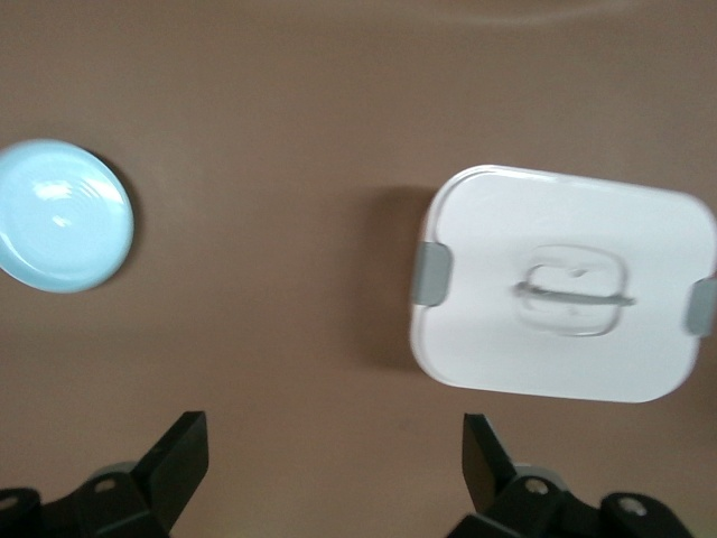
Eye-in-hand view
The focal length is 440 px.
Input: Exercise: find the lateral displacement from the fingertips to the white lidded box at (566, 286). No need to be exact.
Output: right 9 in
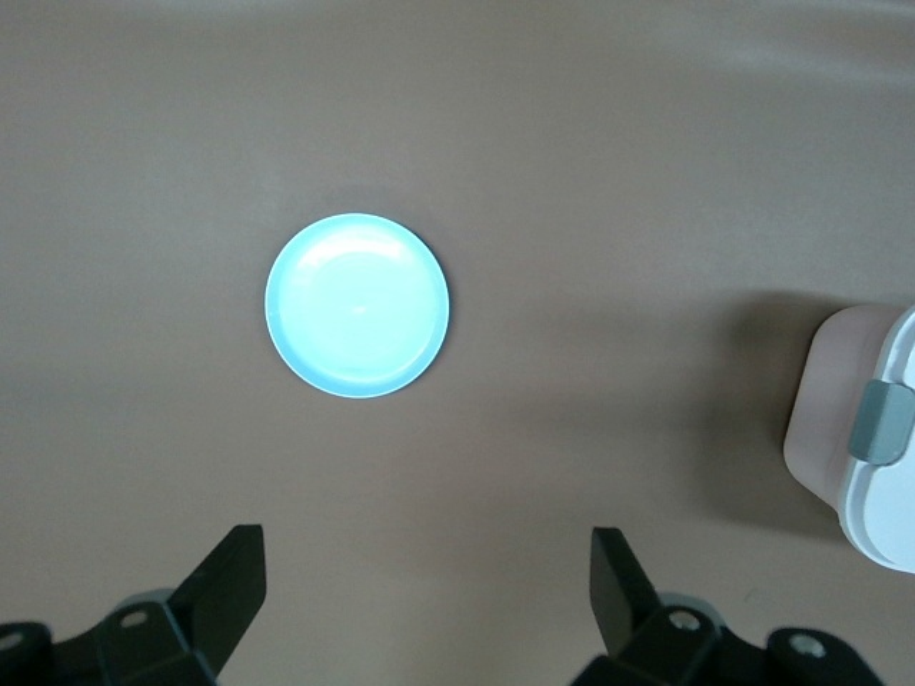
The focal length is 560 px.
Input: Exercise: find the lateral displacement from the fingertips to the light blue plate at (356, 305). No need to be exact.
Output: left 4 in
